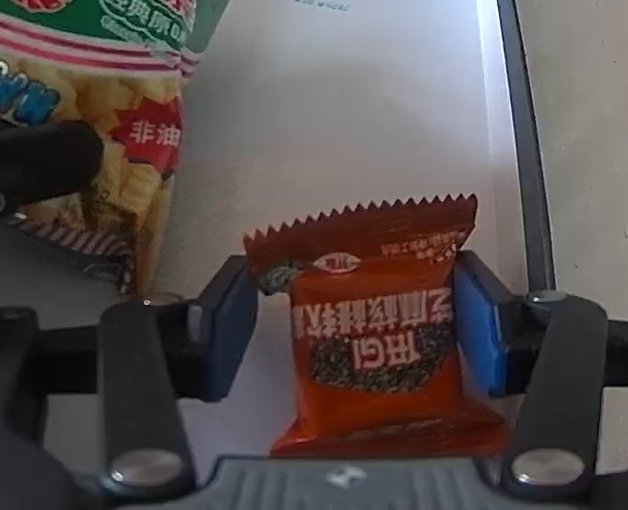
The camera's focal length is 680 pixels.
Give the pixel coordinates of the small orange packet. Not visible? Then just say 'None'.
(381,339)
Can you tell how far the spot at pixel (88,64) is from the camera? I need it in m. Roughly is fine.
0.15
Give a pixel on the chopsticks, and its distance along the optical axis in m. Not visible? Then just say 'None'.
None
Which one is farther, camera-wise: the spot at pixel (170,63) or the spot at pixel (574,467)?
spot at pixel (170,63)
